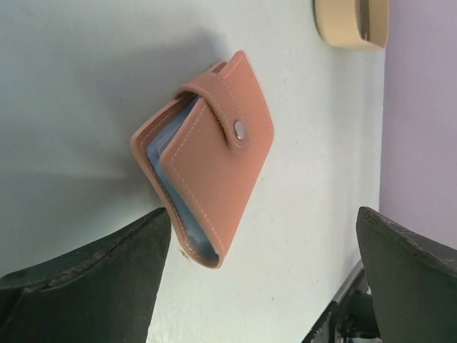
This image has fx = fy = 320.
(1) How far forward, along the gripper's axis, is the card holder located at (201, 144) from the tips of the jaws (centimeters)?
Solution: 2.0 cm
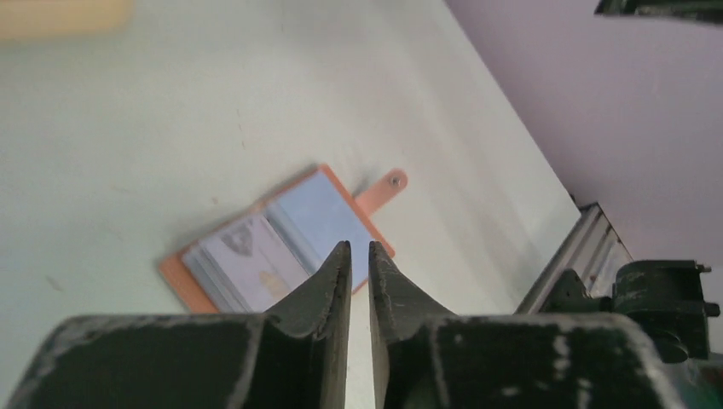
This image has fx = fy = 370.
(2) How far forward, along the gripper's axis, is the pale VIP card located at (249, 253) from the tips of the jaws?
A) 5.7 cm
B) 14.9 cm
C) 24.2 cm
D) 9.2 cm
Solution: A
